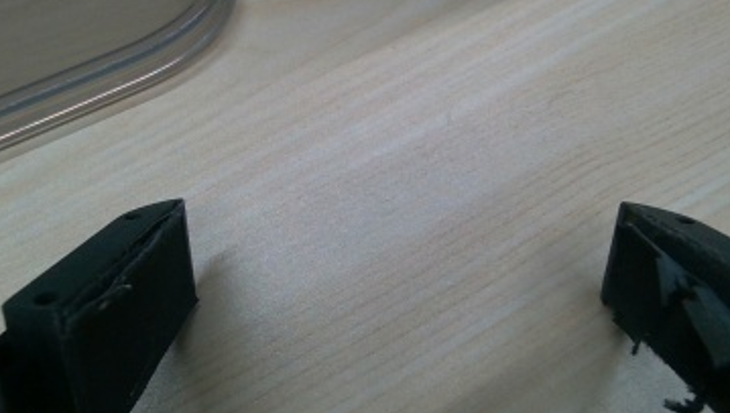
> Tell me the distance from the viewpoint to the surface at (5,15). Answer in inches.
approximately 5.3 inches
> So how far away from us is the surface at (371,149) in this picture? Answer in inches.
approximately 4.5 inches
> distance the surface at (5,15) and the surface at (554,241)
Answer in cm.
approximately 17.4 centimeters
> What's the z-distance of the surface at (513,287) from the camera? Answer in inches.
approximately 3.9 inches
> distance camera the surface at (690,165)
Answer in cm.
approximately 11.3 centimeters
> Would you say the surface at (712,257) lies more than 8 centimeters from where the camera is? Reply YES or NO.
NO
